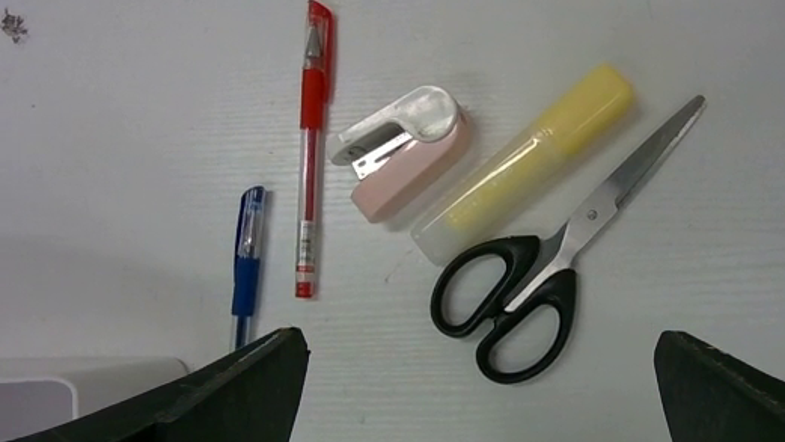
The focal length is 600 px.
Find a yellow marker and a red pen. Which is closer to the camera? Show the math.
Yellow marker: pixel (479, 202), depth: about 26.6 cm
Red pen: pixel (320, 36), depth: about 29.5 cm
Depths: 26.6 < 29.5
Closer: yellow marker
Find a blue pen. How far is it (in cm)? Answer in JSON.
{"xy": [249, 233], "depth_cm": 29.5}
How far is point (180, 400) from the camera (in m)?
0.10
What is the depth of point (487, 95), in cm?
28.1
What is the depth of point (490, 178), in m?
0.27
